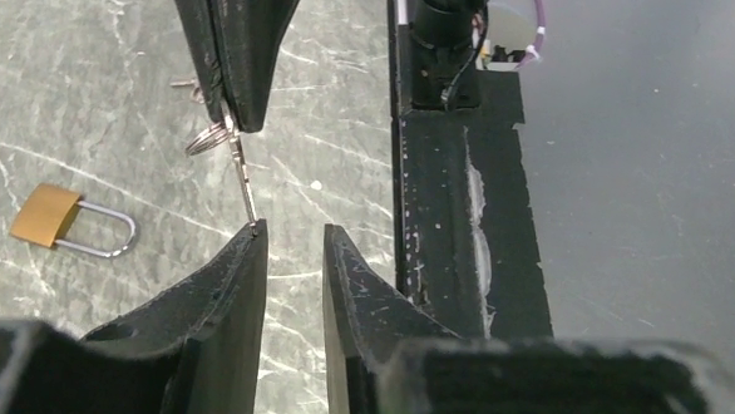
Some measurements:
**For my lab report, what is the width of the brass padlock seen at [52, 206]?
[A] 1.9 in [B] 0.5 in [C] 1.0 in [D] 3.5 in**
A

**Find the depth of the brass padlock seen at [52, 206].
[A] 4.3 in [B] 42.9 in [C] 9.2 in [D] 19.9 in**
D

